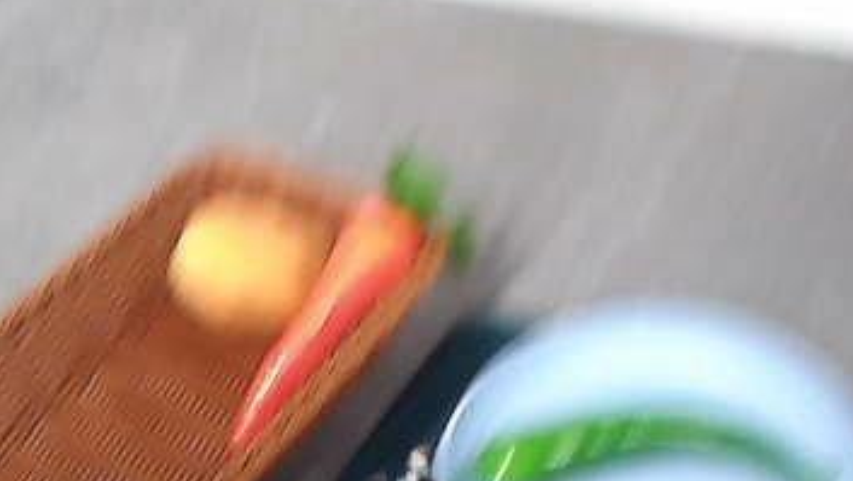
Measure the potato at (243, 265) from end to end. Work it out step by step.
Physical size ≈ 8.2 cm
Opposite edges: (212, 328), (276, 200)
Size in pixels = sqrt((276 - 212)^2 + (328 - 200)^2) = 143 px
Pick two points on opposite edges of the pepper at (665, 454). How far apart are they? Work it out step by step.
Physical size ≈ 14.5 cm
Opposite edges: (482, 454), (793, 454)
Size in pixels = 793 - 482 = 311 px
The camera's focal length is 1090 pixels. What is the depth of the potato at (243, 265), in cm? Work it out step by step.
Depth = focal length * physical size / size in pixels = 1090 * 8.2 / 143 = 62.5 cm
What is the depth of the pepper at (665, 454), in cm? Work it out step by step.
Depth = focal length * physical size / size in pixels = 1090 * 14.5 / 311 = 50.8 cm
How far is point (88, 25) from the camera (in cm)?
92.6
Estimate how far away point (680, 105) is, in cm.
72.8
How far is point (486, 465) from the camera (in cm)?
51.5
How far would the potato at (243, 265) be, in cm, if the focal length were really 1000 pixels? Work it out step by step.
Depth = focal length * physical size / size in pixels = 1000 * 8.2 / 143 = 57.3 cm
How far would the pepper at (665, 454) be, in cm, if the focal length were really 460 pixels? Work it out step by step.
Depth = focal length * physical size / size in pixels = 460 * 14.5 / 311 = 21.4 cm
